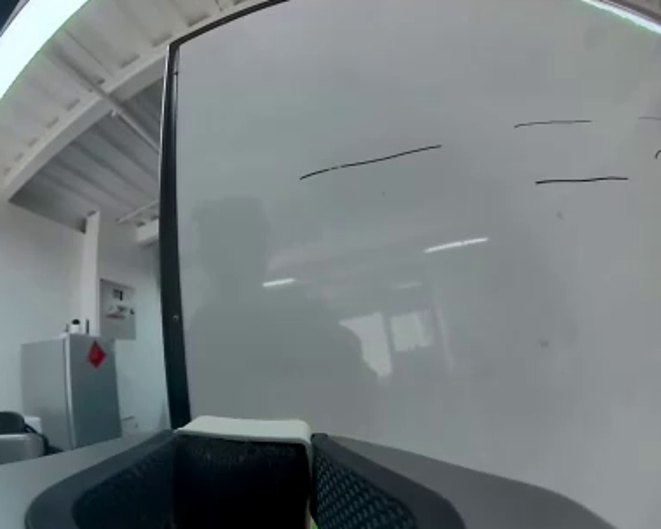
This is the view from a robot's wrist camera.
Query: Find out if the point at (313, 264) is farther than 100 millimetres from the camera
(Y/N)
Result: Y
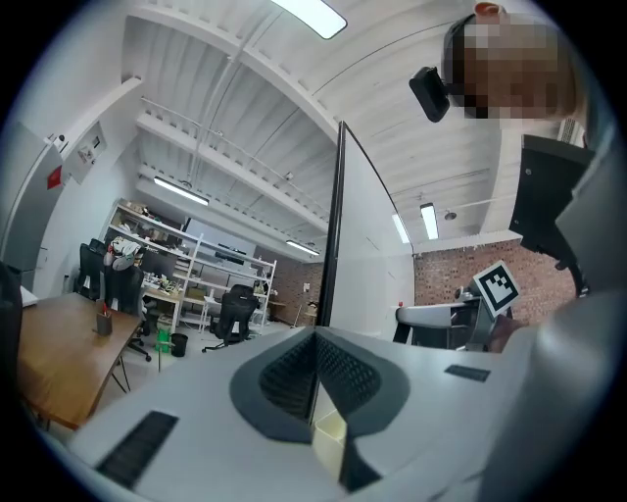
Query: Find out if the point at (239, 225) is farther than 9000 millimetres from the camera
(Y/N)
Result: N
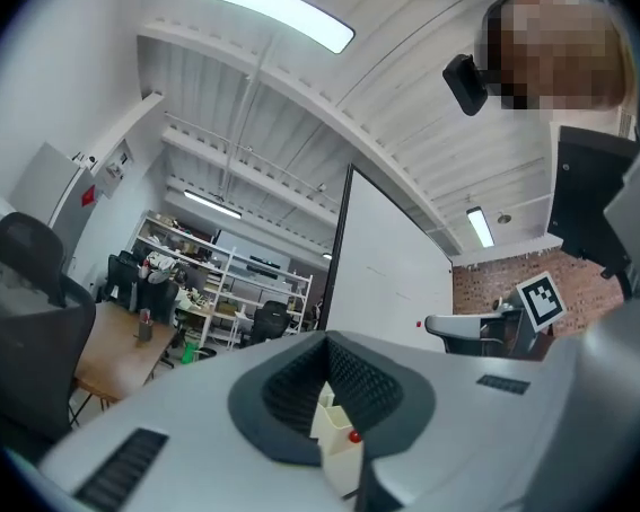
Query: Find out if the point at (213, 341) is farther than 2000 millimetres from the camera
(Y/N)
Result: Y
